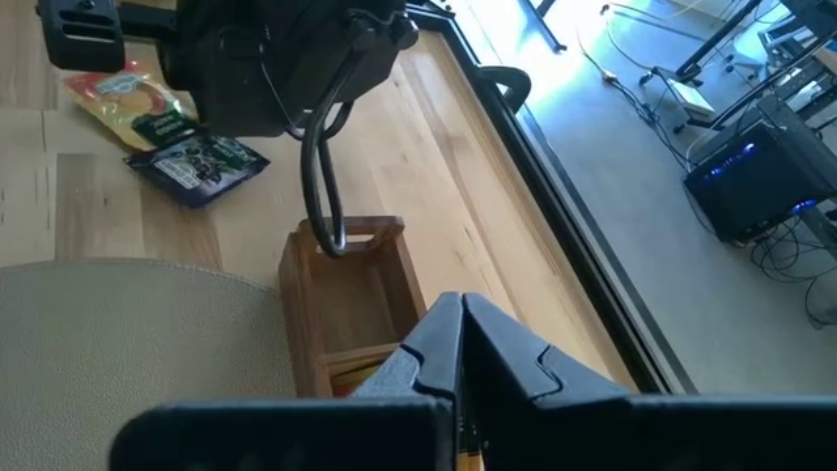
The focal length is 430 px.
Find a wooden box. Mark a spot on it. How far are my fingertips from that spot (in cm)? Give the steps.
Where the fingertips would meet: at (467, 309), depth ≈ 10.9 cm
Wooden box: at (343, 295), depth ≈ 30.3 cm
Forward = object depth - fingertip depth = 30.3 - 10.9 = 19.4 cm
Right of the fingertips ≈ -7.0 cm
Down from the fingertips ≈ 2.3 cm
Total distance = sqrt(forward^2 + right^2 + down^2) = sqrt(19.4^2 + (-7.0)^2 + 2.3^2) = 20.8 cm
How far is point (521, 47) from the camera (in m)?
2.587
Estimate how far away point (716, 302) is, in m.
1.947
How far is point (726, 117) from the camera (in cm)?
271.8
